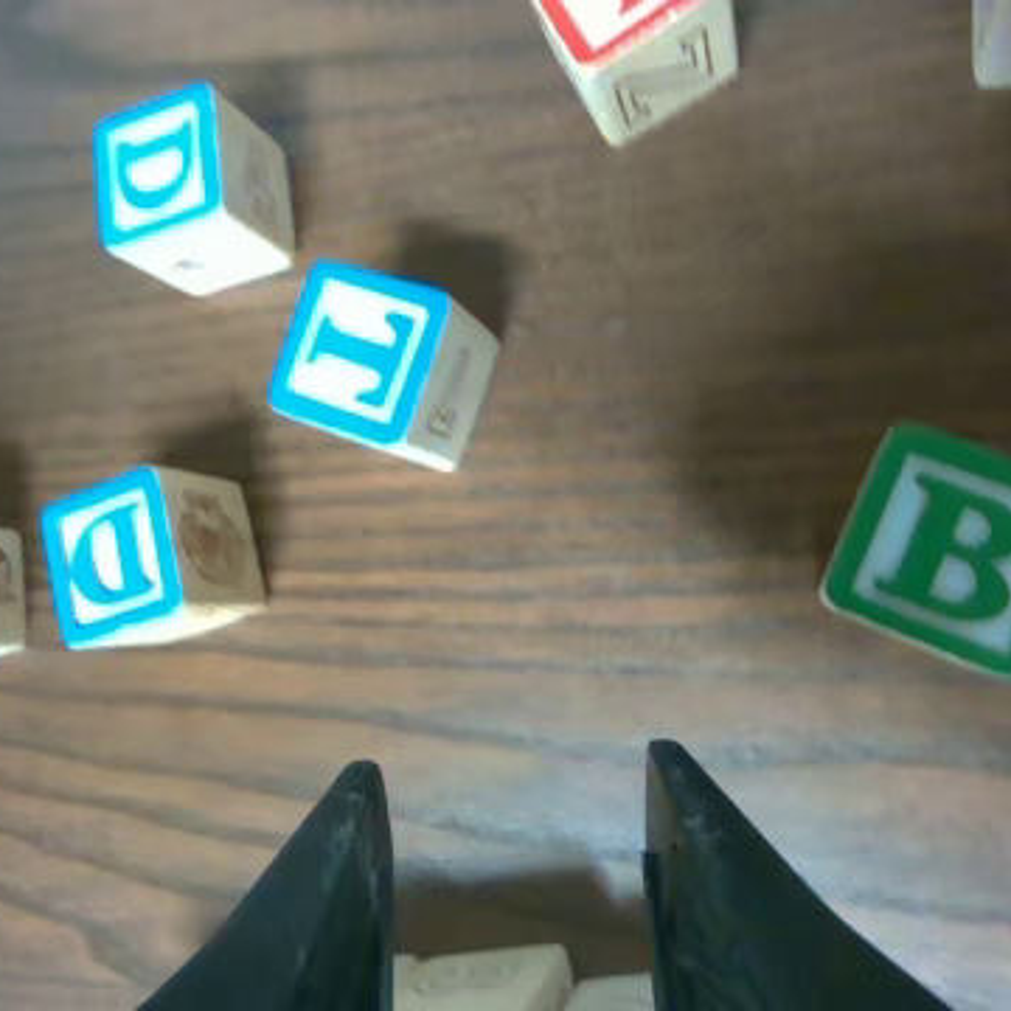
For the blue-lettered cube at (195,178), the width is 4.1 cm.
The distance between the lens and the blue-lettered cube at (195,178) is 18.5 cm.
